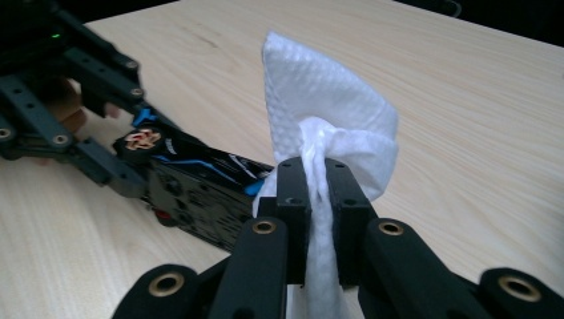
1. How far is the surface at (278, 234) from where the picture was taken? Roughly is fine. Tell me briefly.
Approximately 64 mm.
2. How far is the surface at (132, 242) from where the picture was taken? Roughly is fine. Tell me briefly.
Approximately 179 mm.
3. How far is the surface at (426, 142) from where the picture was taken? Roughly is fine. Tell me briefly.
Approximately 243 mm.
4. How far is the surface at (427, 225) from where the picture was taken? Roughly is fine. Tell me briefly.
Approximately 187 mm.
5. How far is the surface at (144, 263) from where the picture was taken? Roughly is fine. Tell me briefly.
Approximately 169 mm.
